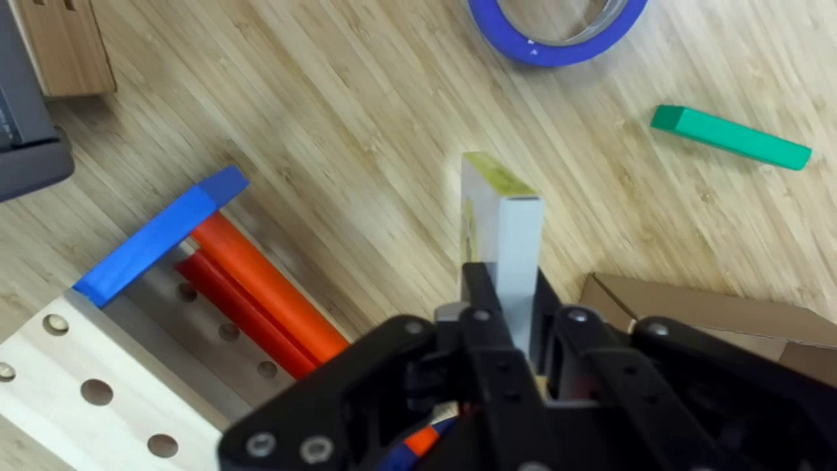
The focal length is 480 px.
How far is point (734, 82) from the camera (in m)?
0.308
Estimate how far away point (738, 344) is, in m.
0.373
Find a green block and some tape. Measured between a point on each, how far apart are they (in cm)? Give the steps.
Green block: at (693, 125), depth: about 28.6 cm
Tape: at (536, 51), depth: about 27.0 cm
Difference in the image plane: about 10.4 cm
Depth difference = 28.6 - 27.0 = 1.6 cm
Distance = sqrt(difference in the image plane^2 + depth difference^2) = sqrt(10.4^2 + 1.6^2) = 10.5 cm
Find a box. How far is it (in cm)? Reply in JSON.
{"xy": [774, 329], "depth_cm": 30.3}
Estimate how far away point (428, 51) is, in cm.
29.3
